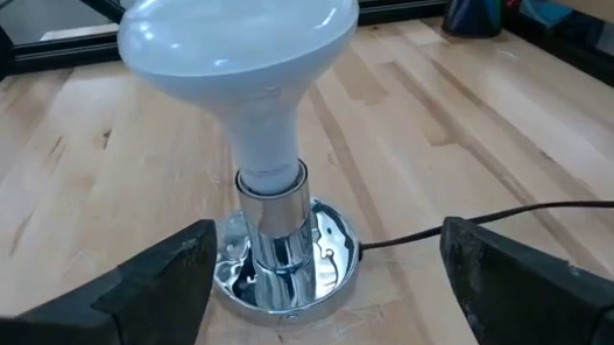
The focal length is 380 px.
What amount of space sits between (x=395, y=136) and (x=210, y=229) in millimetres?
290

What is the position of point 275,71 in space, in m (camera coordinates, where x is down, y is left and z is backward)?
(-0.030, 0.010, -0.114)

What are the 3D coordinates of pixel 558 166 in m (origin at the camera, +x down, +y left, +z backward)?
(-0.005, -0.209, -0.320)

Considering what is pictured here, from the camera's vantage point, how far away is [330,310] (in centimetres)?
22.6

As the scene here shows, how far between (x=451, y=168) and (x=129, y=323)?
12.08 inches

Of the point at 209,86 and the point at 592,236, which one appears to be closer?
the point at 209,86

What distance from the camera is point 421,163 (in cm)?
33.1

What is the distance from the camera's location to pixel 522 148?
1.118 feet

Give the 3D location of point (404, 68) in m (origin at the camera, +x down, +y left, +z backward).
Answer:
(-0.130, -0.121, -0.475)

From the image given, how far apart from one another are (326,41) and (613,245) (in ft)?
0.844

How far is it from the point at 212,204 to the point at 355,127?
162 mm

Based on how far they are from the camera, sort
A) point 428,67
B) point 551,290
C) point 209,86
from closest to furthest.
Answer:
point 551,290 < point 209,86 < point 428,67

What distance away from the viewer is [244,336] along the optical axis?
8.50 inches

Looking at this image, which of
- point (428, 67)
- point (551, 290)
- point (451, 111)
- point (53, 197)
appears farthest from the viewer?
point (428, 67)

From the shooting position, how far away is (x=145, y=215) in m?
0.297

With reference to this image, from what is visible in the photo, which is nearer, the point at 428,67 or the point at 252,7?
the point at 252,7

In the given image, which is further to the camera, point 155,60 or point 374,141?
point 374,141

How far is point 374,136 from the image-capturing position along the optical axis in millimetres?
365

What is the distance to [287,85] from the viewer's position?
0.402ft

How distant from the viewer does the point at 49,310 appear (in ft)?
0.188

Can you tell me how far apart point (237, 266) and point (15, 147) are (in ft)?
1.005

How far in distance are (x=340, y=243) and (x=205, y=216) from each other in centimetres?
11.1

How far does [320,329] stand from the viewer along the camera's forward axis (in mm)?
218
